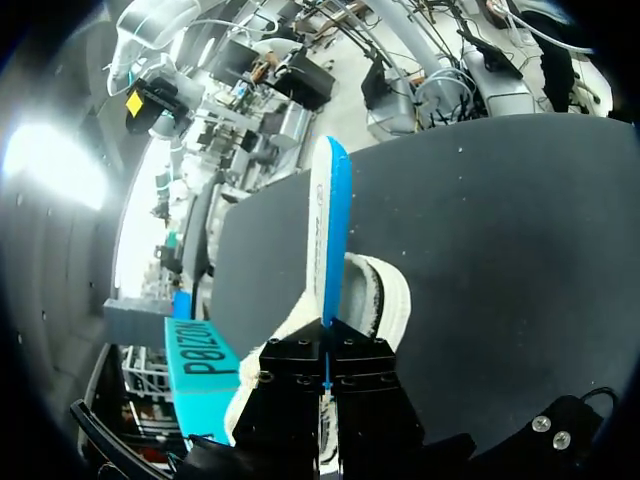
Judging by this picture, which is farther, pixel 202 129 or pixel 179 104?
pixel 202 129

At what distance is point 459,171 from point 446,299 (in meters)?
0.11

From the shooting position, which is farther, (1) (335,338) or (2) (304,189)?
(2) (304,189)

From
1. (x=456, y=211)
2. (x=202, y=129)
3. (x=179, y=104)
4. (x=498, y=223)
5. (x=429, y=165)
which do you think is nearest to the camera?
(x=498, y=223)

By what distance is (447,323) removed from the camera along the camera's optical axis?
133 mm

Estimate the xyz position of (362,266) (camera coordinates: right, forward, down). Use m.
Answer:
(0.025, 0.146, 0.014)

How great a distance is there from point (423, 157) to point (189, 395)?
0.43m

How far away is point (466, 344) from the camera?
117mm

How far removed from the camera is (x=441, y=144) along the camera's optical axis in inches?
6.39

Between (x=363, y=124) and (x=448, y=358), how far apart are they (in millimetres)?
1568

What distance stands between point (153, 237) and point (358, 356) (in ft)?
17.37

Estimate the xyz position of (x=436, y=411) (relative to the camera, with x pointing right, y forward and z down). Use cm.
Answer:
(8.9, 11.3, 13.3)

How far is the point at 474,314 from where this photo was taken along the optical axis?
0.12 m

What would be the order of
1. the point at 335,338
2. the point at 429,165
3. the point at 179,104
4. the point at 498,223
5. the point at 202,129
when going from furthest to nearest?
the point at 202,129 → the point at 179,104 → the point at 429,165 → the point at 498,223 → the point at 335,338

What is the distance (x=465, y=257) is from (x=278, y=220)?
0.29m

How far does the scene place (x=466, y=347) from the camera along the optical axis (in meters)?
0.12

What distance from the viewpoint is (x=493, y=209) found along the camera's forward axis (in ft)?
0.40

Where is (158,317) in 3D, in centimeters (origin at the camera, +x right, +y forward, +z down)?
(-134.8, 122.8, 57.4)

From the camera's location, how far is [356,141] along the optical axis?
53.32 inches

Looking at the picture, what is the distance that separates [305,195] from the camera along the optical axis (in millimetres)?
307

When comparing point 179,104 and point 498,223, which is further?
point 179,104

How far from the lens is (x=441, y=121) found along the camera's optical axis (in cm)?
73.1

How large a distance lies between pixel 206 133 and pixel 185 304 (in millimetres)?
2967
